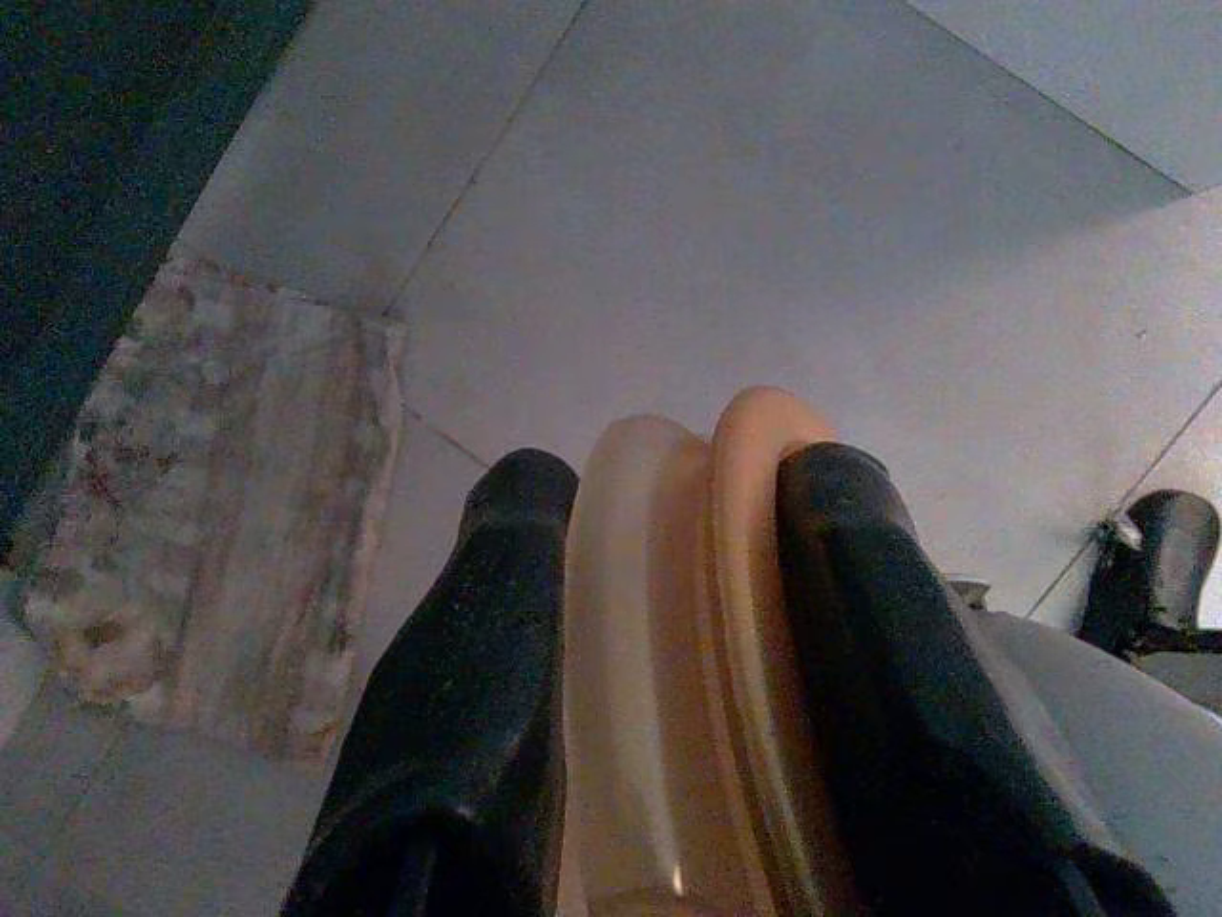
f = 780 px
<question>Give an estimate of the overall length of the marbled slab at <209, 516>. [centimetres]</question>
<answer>That's around 41.2 centimetres.</answer>
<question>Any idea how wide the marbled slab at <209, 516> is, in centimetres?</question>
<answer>Best guess: 29.0 centimetres.</answer>
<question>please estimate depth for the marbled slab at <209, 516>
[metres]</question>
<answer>The marbled slab at <209, 516> sits about 0.692 metres away.</answer>
